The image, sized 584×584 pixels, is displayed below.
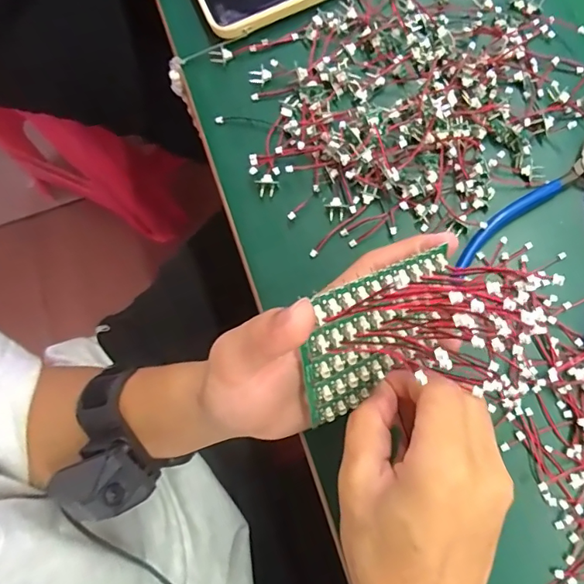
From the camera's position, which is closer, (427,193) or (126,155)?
(427,193)

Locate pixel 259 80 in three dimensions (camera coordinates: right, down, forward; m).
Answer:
(-0.021, -0.158, 0.367)

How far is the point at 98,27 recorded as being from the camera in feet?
2.148

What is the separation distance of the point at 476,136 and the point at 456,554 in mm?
266

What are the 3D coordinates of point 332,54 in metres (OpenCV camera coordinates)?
(0.033, -0.176, 0.356)

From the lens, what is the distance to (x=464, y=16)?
35.2 cm

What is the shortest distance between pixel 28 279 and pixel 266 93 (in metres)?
1.156

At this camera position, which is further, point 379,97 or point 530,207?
point 379,97

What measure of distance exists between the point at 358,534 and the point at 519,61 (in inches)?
12.99

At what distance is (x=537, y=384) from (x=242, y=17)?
0.336 metres

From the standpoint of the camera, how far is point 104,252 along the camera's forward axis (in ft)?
4.285

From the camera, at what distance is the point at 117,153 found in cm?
96.9

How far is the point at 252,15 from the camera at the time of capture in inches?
14.56

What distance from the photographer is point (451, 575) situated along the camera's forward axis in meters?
0.180

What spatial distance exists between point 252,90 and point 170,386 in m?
0.227

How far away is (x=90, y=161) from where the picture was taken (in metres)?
0.973

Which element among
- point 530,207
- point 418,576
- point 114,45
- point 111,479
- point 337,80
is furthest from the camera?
point 114,45

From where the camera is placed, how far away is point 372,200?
328 millimetres

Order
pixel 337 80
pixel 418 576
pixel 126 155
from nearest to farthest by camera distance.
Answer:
pixel 418 576, pixel 337 80, pixel 126 155

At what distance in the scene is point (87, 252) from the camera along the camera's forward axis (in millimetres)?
1306

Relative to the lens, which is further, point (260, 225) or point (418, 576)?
point (260, 225)

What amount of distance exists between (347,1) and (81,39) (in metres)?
0.434

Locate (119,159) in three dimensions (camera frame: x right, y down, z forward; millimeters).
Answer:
(-317, -252, 978)
